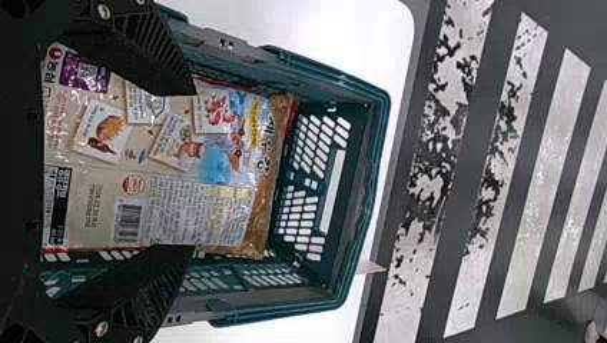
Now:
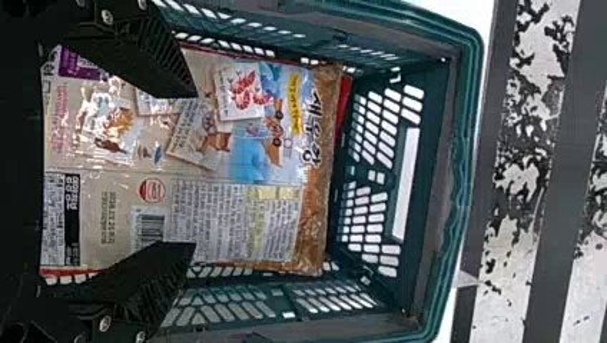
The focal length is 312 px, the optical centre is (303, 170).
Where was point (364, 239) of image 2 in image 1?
[297, 232]
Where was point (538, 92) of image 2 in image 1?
[448, 115]
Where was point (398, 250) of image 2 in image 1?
[323, 241]
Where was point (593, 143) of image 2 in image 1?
[484, 162]
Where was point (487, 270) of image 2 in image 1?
[396, 265]
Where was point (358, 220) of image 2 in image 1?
[294, 217]
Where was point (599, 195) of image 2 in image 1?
[484, 204]
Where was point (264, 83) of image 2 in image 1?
[232, 106]
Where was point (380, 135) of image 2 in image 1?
[316, 151]
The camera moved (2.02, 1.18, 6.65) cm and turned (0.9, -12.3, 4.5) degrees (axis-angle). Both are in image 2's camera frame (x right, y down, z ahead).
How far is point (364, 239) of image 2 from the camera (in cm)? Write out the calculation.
In image 1: (297, 232)
Lens distortion: small
Without the rotation = (297, 232) rotated by (-0.9, 12.3, -4.5) degrees = (370, 236)
Parallax in x = 370 - 364 = 6 px, too small to triangulate
Depth: about 29.4 cm
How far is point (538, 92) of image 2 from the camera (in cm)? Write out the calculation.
In image 1: (448, 115)
Lens distortion: small
Without the rotation = (448, 115) rotated by (-0.9, 12.3, -4.5) degrees = (534, 97)
Parallax in y = 97 - 92 = 5 px, too small to triangulate
Depth: about 149.0 cm
